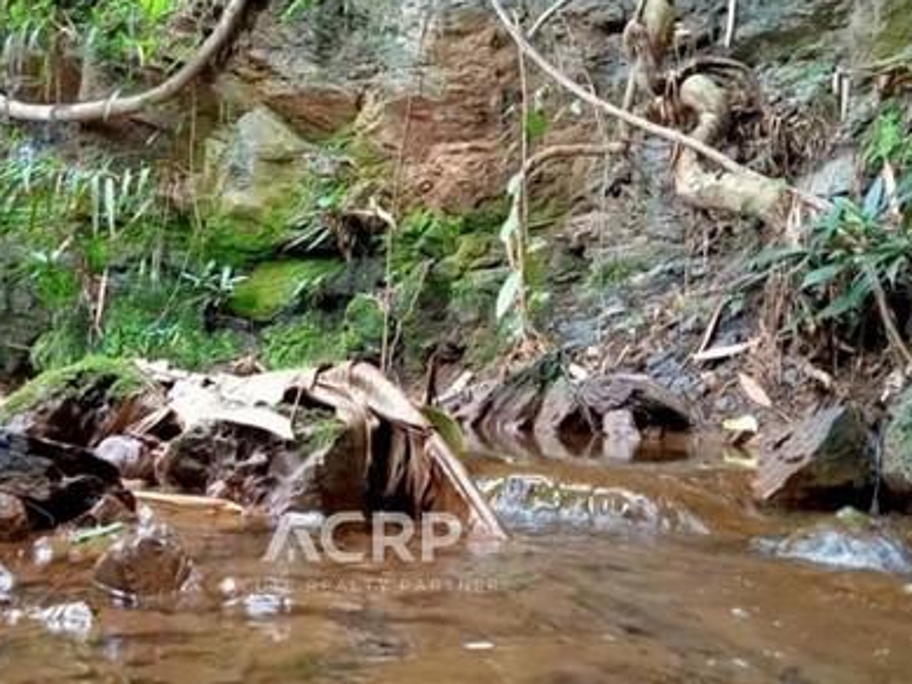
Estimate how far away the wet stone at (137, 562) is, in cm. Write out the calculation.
Endpoints: (94, 569), (192, 568)
True size: about 17.8 cm
Apparent size = sqrt((192 - 94)^2 + (569 - 568)^2) = 98 px
Focal length: about 1210 px
Distance = focal length * true size / apparent size = 1210 * 17.8 / 98 = 219.8 cm
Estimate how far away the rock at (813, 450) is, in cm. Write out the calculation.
Endpoints: (756, 471), (875, 471)
True size: about 32.7 cm
Apparent size = 875 - 756 = 119 px
Distance = focal length * true size / apparent size = 1210 * 32.7 / 119 = 332.5 cm
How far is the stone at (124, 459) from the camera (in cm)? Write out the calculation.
Endpoints: (94, 453), (153, 453)
True size: about 16.8 cm
Apparent size = 153 - 94 = 59 px
Distance = focal length * true size / apparent size = 1210 * 16.8 / 59 = 344.5 cm
